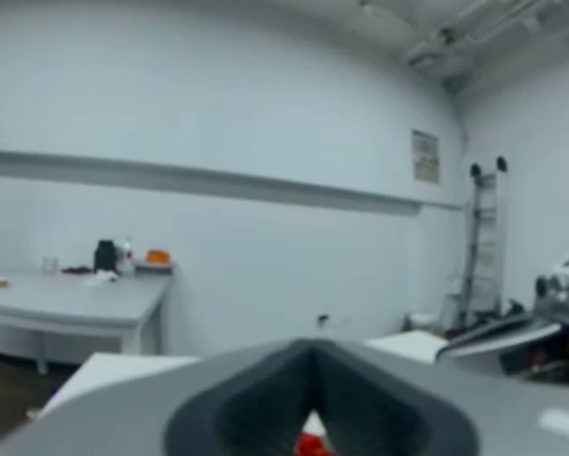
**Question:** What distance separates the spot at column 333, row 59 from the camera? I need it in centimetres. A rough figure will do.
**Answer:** 205 cm

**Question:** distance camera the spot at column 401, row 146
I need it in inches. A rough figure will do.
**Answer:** 90 in

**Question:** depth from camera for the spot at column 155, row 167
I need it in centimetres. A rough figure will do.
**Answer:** 166 cm

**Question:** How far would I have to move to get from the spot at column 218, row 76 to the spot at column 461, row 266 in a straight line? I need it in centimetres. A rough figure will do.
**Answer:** 311 cm

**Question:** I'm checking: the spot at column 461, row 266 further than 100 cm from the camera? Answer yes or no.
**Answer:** Yes

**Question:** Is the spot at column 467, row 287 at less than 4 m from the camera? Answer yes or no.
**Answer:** Yes

